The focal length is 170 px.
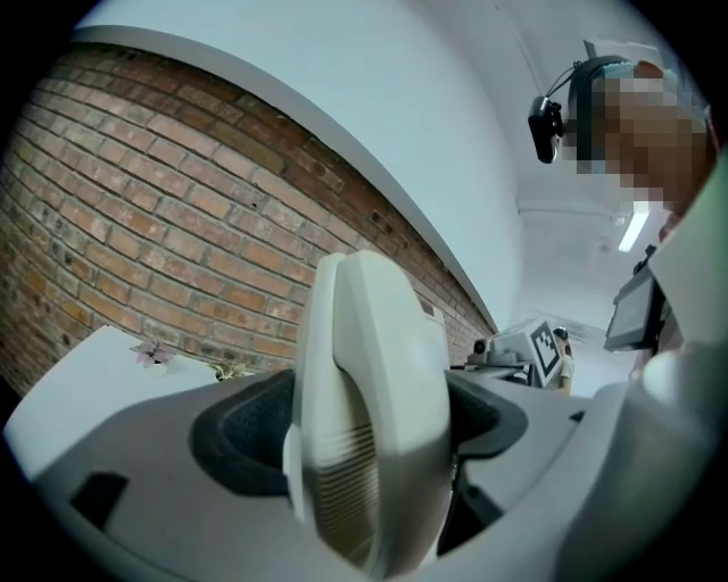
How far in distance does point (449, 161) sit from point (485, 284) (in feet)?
2.680

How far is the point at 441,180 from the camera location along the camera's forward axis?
53.4 centimetres

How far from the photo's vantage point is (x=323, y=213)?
465 millimetres

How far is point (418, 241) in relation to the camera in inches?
28.47

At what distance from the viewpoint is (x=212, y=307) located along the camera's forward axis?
34.3 cm

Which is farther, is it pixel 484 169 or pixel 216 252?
pixel 484 169

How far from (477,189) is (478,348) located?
914 millimetres

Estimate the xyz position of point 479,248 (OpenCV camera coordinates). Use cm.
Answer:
(64.2, -23.2, 84.2)

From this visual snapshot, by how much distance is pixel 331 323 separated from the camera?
72mm

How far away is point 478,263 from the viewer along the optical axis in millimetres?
865

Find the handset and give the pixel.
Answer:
(365, 398)

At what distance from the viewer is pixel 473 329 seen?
147.1 cm

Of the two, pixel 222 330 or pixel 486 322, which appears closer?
pixel 222 330

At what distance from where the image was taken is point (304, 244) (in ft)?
1.492

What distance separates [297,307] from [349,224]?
30.1 cm

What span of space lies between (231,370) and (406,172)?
0.668m

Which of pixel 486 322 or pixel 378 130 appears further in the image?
pixel 486 322

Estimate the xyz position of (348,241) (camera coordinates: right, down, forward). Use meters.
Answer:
(-0.050, -0.154, 0.534)
